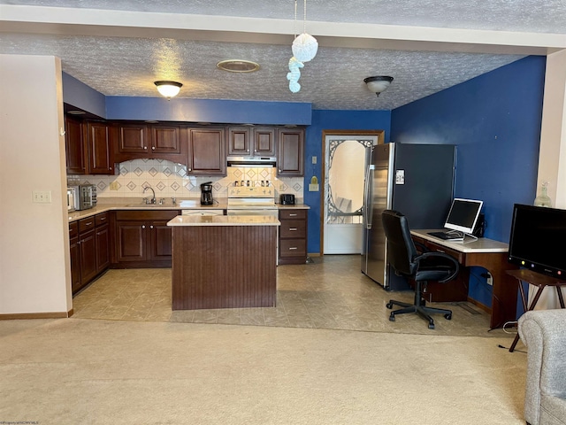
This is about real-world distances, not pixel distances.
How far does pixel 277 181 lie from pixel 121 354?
3754 mm

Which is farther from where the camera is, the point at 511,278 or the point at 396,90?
the point at 396,90

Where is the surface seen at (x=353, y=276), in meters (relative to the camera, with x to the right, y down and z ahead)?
(0.95, 0.87, 5.03)

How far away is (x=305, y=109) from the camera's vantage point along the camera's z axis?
530 centimetres

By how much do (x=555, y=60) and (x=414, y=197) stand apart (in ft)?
5.90

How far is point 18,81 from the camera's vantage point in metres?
3.28

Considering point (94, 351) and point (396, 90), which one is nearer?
point (94, 351)

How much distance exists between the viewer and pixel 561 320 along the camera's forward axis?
6.22 ft

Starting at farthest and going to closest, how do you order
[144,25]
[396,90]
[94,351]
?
[396,90]
[94,351]
[144,25]

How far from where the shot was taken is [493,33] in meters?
2.70

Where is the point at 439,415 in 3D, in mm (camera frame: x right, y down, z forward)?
(898, 1161, 2123)

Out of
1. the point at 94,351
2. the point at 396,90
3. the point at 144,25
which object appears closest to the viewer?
the point at 144,25

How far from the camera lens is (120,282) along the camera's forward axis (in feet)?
15.3

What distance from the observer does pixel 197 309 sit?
12.1 ft

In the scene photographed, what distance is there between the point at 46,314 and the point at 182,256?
53.1 inches

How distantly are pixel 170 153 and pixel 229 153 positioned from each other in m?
0.86

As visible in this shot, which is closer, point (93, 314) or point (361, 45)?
point (361, 45)

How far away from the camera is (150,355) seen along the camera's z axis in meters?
2.78

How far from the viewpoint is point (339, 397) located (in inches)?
89.7

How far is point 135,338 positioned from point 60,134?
6.37ft

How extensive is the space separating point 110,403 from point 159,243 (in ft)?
10.4

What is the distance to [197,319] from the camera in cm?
347

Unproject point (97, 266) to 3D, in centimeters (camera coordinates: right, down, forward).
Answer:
(-234, 69, 469)
